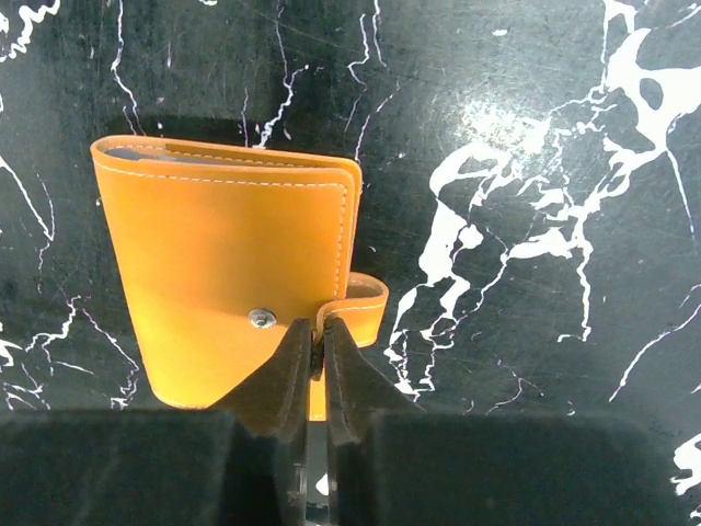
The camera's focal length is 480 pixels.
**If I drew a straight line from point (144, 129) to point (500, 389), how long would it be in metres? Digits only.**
0.162

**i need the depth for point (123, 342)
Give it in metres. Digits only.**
0.190

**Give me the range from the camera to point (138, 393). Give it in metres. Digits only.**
0.210

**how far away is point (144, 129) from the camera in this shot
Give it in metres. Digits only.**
0.135

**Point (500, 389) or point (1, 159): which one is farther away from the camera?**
point (500, 389)

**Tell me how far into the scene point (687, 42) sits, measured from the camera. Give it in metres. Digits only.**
0.118

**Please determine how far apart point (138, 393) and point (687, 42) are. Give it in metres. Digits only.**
0.229

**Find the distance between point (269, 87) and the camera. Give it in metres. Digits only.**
0.127

